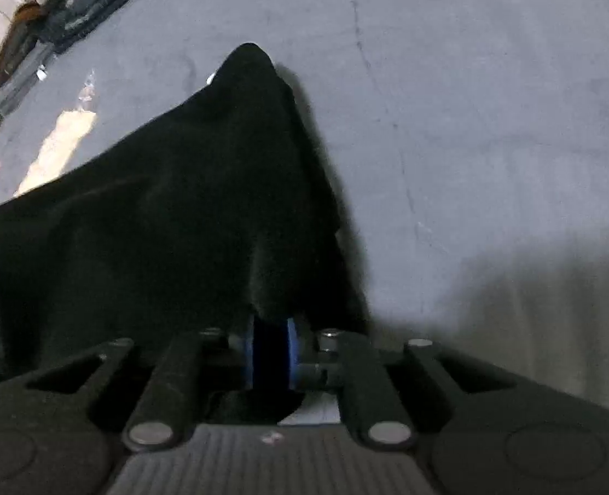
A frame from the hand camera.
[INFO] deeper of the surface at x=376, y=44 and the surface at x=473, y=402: the surface at x=376, y=44
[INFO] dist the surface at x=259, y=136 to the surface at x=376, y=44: 11.7 cm
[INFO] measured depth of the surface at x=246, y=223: 19.0 cm
